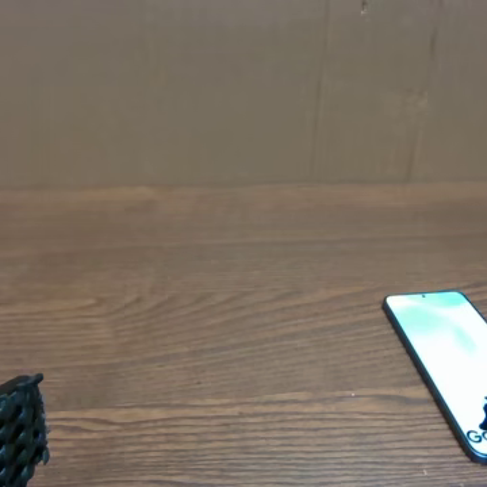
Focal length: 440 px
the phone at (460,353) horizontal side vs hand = right
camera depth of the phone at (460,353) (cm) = 32.9
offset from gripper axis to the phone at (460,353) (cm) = 15.5 to the right, then 14.6 down
